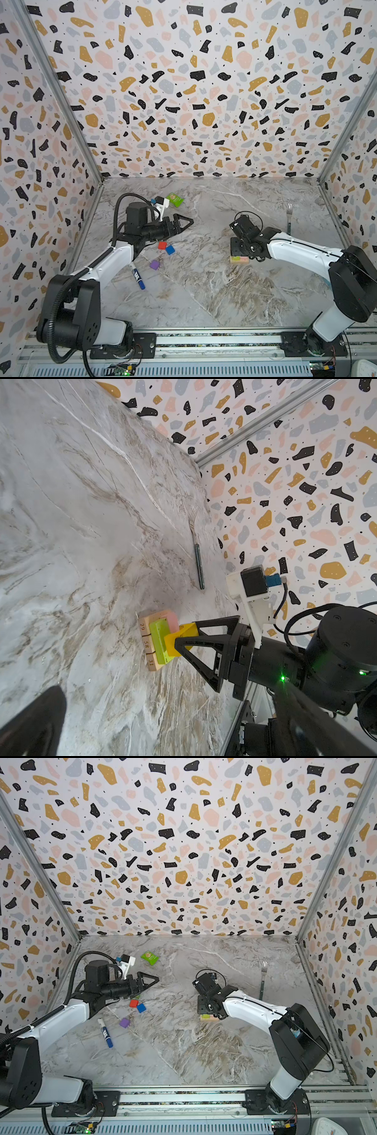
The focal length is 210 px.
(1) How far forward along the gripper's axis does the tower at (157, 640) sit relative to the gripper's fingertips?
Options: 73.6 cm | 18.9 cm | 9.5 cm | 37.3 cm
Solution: 18.9 cm
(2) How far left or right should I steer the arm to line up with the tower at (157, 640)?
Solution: left: 1.8 cm
